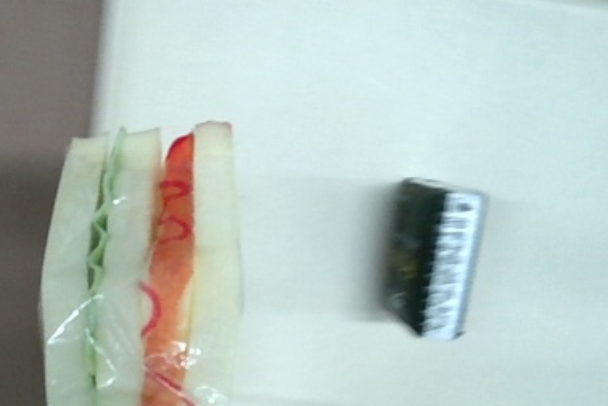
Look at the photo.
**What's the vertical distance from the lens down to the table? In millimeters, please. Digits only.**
340

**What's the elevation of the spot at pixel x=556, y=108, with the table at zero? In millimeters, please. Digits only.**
0

